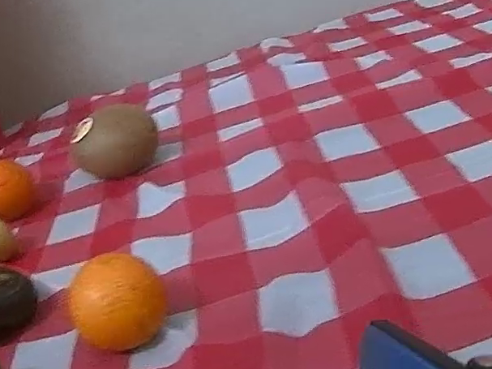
Which direction in the image, down or up, should the loose orange fruit seen at (118, 301) be moved toward the kiwi?
=> up
which direction in depth does the loose orange fruit seen at (118, 301) travel to get to the kiwi: farther from the camera or closer to it?
=> farther
Given a maximum jaw aperture of 2 cm, is the loose orange fruit seen at (118, 301) too wide to be grasped between the jaws? (Y/N)
=> Y
Does the kiwi measure wider than 3.7 cm? (Y/N)
=> Y
